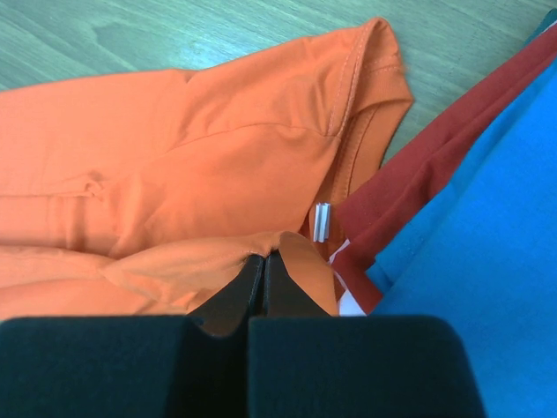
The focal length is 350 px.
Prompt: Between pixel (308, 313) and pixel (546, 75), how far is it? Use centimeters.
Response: My estimate is 12.3 cm.

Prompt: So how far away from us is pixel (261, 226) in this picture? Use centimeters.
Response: Depth: 26.3 cm.

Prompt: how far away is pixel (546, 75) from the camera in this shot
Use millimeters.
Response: Roughly 123 mm.

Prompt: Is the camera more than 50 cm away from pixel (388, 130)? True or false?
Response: false

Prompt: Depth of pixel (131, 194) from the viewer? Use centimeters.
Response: Roughly 29.0 cm.

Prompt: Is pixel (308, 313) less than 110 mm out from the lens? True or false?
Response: true

